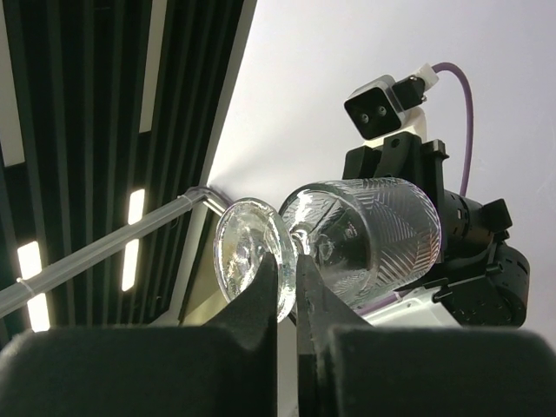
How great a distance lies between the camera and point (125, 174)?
2472 mm

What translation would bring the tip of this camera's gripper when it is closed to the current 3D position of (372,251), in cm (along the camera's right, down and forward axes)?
(4.0, 0.1, 2.9)

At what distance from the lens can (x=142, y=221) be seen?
86.6 cm

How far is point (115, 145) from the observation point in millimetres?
2244

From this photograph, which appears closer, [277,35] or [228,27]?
[277,35]

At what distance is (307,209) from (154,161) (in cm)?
258.7

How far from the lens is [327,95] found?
28.07 inches

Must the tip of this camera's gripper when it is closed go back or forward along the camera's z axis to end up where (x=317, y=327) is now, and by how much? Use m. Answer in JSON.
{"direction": "back", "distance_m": 0.074}

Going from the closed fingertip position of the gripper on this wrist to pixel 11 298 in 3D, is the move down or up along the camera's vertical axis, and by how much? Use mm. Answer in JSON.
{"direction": "down", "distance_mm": 133}

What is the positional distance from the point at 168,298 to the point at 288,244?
438.9 centimetres

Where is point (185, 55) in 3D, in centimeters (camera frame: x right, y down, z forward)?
(-53.9, -89.6, 222.3)

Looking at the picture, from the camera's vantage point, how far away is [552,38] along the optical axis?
0.487 m

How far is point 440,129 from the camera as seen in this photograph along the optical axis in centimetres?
61.8

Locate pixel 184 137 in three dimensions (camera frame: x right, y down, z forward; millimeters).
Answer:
(-657, -499, 2688)

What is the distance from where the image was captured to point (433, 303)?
35.7 centimetres

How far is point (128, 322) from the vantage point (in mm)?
3853

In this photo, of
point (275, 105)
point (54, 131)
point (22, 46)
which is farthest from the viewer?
point (54, 131)

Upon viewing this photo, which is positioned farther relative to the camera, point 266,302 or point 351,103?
point 351,103

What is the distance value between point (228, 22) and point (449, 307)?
7.803ft

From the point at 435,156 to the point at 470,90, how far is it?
1.195 feet

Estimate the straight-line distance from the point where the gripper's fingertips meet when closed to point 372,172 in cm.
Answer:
17.0

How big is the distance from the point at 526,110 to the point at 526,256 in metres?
0.249

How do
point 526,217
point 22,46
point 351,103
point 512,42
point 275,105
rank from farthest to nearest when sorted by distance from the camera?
1. point 22,46
2. point 275,105
3. point 526,217
4. point 512,42
5. point 351,103

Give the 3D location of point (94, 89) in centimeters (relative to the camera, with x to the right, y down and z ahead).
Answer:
(-91.0, -59.2, 189.8)

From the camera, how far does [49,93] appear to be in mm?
1727

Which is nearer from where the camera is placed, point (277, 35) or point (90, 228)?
point (277, 35)

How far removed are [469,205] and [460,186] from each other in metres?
0.356
